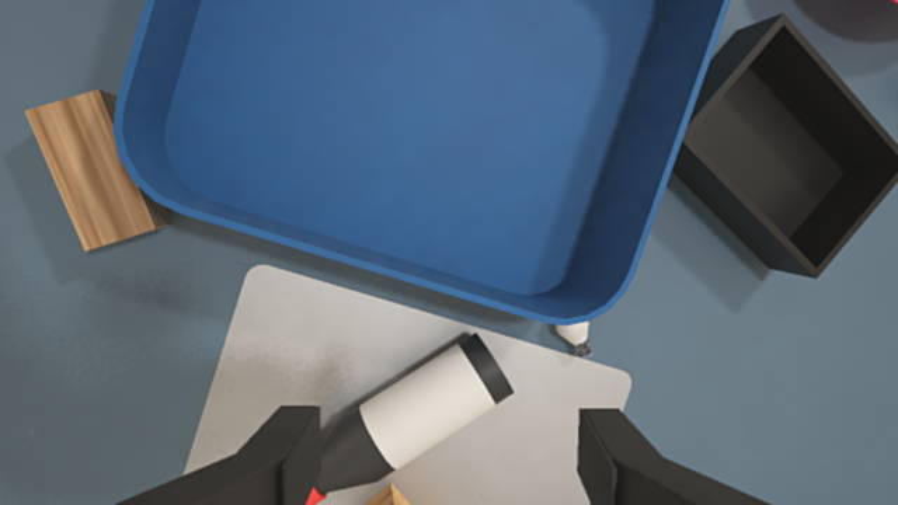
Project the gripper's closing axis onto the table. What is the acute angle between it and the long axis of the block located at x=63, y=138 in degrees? 72 deg
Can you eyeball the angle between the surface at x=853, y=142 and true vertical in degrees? 0 deg
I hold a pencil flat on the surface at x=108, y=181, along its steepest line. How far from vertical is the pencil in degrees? 90 deg
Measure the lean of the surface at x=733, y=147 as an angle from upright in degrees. 90 deg
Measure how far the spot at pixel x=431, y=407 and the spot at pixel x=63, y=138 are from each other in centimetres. 26.9 cm
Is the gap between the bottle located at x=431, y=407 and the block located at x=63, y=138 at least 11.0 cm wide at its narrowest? Yes
